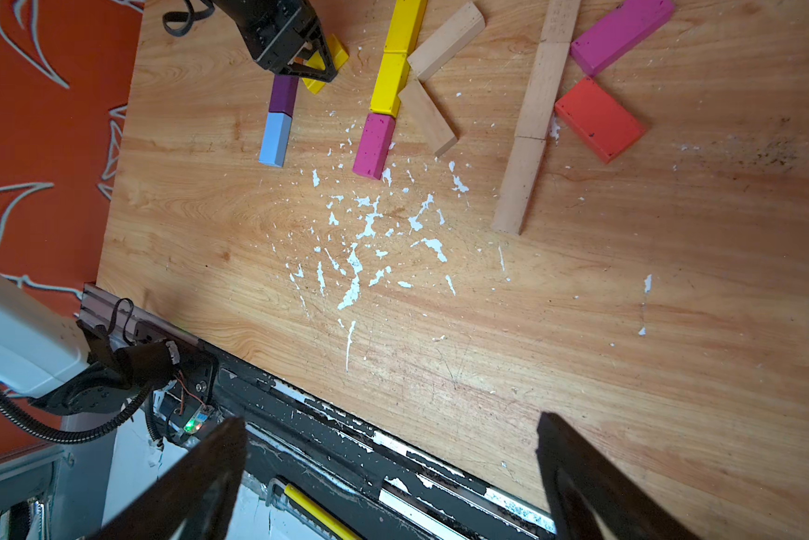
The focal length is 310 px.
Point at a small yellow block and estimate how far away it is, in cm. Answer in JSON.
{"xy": [413, 1], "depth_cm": 32.4}
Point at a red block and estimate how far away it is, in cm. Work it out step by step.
Position in the image: (608, 129)
Opposite edges: (570, 90), (626, 147)
Apparent size = sqrt((626 - 570)**2 + (147 - 90)**2) = 80 px
Actual size ~ 6.1 cm
Depth = focal length * actual size / apparent size = 310 * 6.1 / 80 = 23.6 cm
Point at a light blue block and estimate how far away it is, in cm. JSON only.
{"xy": [276, 133], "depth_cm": 39.3}
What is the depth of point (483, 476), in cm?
27.1
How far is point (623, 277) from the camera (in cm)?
24.0
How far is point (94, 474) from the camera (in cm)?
53.2
